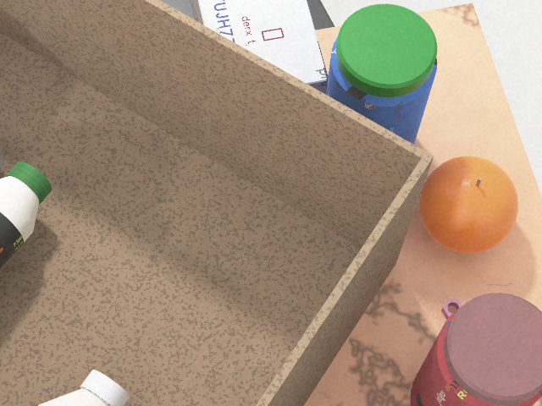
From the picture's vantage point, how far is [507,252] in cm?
76.9

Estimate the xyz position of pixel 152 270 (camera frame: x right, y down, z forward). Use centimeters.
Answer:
(-8.4, 4.8, 75.5)

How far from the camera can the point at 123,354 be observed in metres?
0.728

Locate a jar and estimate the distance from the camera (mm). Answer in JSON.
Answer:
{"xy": [384, 67], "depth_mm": 674}

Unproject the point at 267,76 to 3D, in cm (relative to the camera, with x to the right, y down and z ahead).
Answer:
(-0.2, -7.6, 63.8)

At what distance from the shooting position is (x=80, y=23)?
73.2 centimetres

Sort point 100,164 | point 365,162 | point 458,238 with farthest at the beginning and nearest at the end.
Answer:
point 100,164, point 458,238, point 365,162

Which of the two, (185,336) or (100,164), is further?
(100,164)

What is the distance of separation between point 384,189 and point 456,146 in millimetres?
158

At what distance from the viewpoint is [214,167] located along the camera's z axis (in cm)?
79.0

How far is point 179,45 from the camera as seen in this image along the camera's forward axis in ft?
2.205

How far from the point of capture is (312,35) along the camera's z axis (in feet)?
2.506

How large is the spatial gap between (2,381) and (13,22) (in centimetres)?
27.1

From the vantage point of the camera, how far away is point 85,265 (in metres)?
0.755

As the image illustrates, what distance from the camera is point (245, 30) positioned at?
76.4cm

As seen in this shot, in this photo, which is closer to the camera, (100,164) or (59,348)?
(59,348)

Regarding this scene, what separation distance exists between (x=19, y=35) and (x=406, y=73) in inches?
12.50

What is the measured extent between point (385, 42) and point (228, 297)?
209mm
